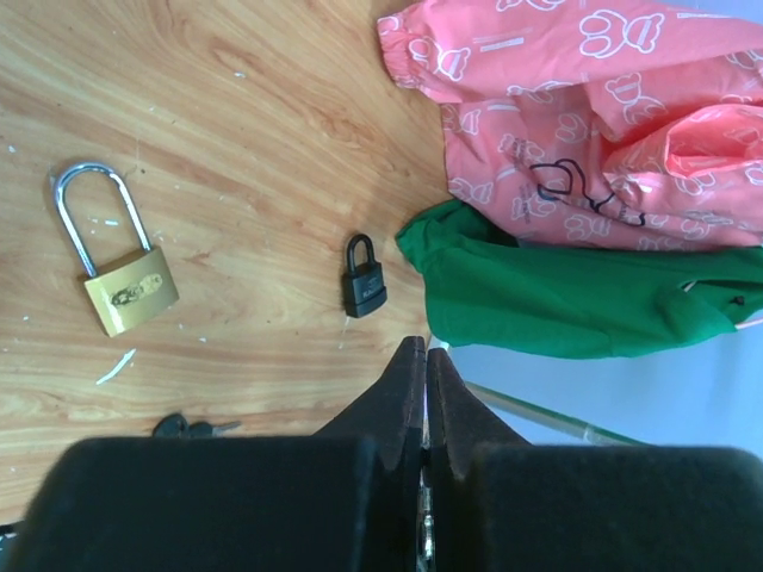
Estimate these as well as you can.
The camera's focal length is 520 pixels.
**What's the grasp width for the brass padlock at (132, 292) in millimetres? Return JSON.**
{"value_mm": 44}

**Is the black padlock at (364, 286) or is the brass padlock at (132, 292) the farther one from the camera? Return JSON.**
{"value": "black padlock"}

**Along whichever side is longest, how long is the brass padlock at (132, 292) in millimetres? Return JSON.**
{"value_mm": 114}

